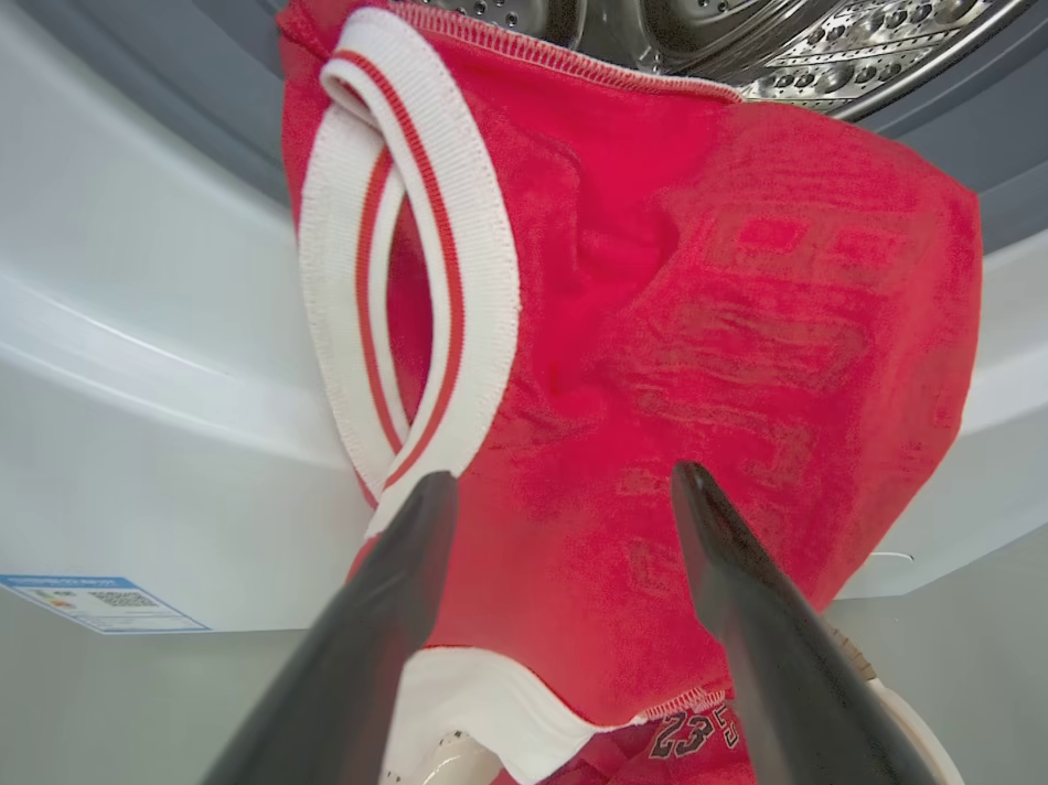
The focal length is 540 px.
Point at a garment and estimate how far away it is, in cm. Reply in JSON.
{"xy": [675, 279], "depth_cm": 14.3}
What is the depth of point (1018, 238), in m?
0.155
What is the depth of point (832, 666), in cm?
6.1
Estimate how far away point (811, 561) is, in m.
0.169
